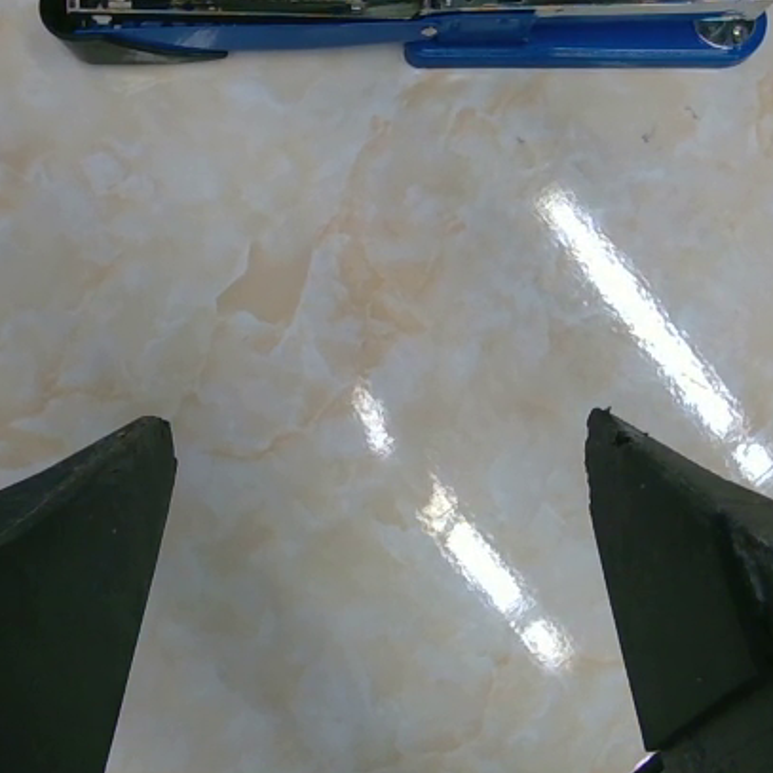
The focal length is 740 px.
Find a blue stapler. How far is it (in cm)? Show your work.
Position in the image: (696, 14)
Edges: (44, 21), (764, 13)
Size in pixels = √((764 − 44)² + (21 − 13)²) = 720 px
Physical size ≈ 27.8 cm
Distance = focal length × physical size / size in pixels = 740 × 27.8 / 720 = 28.6 cm
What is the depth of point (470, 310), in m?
0.300
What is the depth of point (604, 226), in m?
0.306
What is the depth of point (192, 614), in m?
0.285
